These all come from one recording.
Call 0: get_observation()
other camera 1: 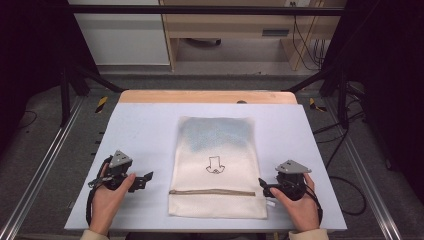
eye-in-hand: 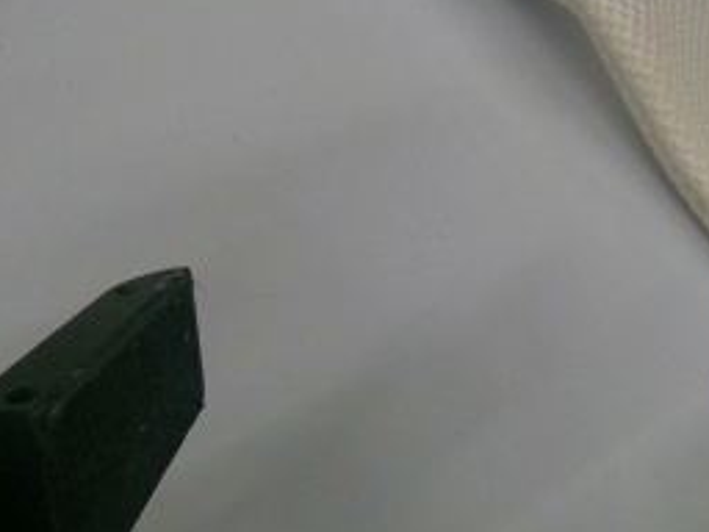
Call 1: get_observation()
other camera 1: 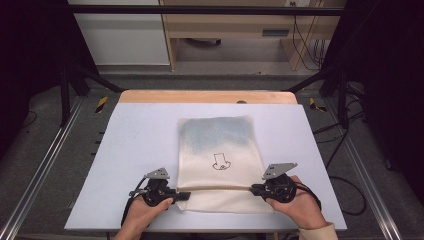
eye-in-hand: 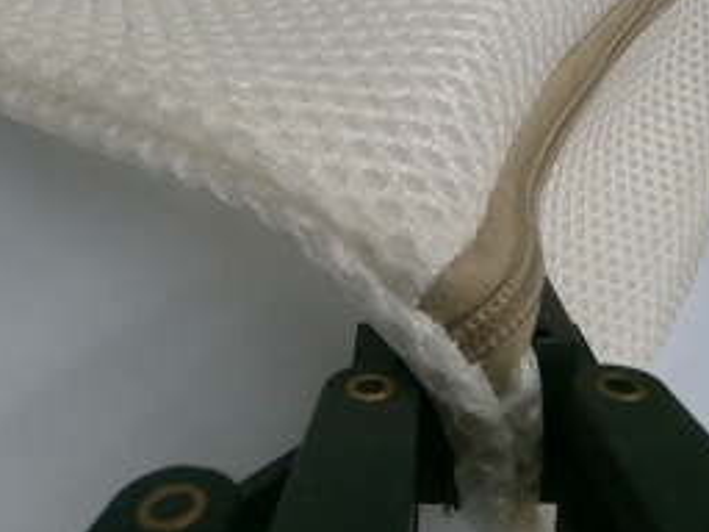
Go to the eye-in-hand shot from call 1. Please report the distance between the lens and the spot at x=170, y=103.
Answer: Close to 7.8 cm.
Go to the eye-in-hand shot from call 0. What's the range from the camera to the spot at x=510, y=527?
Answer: That's 12.3 cm.
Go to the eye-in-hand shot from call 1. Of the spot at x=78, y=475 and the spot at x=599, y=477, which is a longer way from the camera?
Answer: Looks like the spot at x=78, y=475.
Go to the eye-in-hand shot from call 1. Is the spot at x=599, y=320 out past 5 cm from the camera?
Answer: yes
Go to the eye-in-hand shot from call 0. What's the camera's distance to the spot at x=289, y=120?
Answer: Its depth is about 18.3 cm.
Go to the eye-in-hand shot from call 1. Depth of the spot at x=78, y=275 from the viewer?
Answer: 10.8 cm, roughly.
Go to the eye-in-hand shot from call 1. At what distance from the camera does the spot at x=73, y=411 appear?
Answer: The depth is 9.7 cm.
